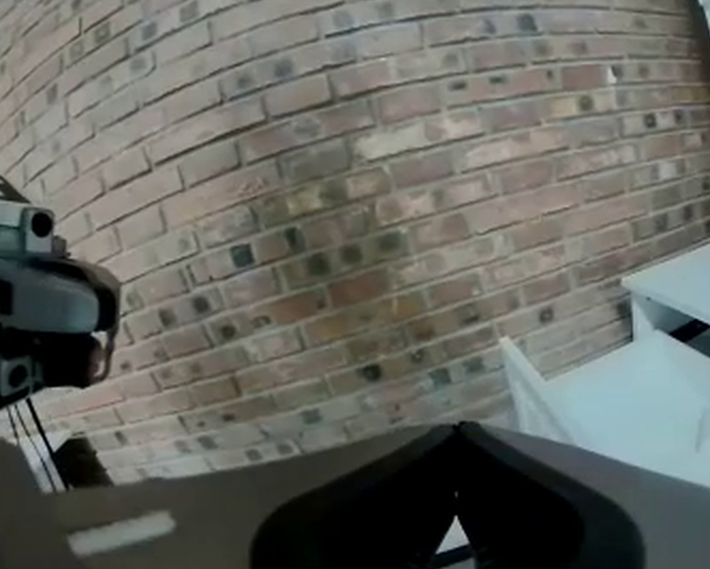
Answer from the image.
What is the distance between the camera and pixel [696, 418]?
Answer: Close to 27.9cm.
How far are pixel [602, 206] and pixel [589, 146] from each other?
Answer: ~13.0cm
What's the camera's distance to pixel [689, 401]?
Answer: The depth is 31.6cm.
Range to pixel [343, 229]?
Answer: About 58.2cm.
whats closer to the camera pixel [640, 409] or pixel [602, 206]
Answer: Pixel [640, 409], by the look of it.
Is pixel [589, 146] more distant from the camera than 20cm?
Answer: yes
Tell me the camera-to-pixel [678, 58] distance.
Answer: About 39.6cm.
